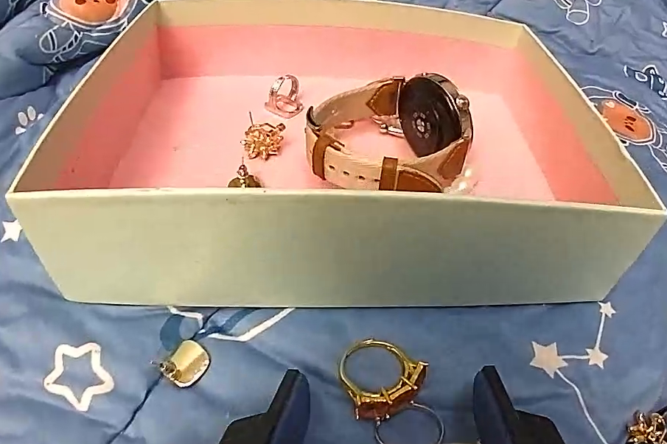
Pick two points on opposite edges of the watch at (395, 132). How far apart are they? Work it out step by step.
True size: about 6.3 cm
Endpoints: (305, 132), (472, 132)
Size in the image = 472 - 305 = 167 px
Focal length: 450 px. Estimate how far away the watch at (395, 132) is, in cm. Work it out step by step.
Distance = focal length * true size / size in the image = 450 * 6.3 / 167 = 17.0 cm
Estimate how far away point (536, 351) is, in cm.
14.3
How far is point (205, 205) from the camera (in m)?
0.101
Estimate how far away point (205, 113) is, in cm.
19.6
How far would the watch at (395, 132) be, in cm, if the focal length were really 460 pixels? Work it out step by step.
Distance = focal length * true size / size in the image = 460 * 6.3 / 167 = 17.4 cm
